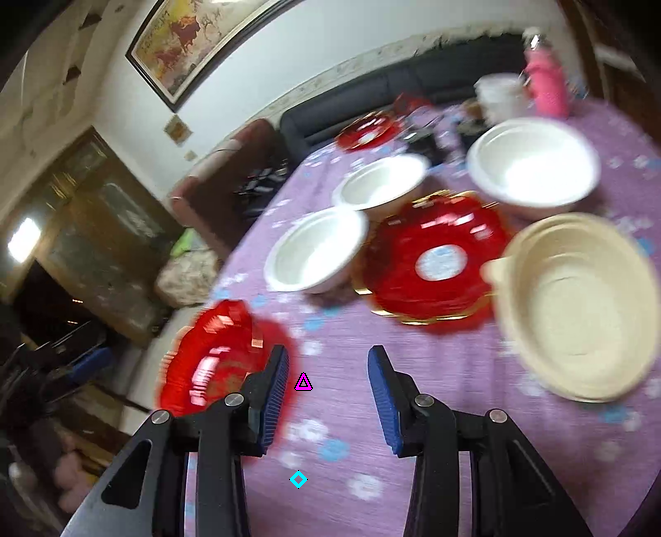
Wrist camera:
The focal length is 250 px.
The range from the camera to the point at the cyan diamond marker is 18 centimeters.
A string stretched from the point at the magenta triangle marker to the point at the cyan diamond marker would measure 10 centimeters.
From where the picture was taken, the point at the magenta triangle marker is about 25 centimeters away.
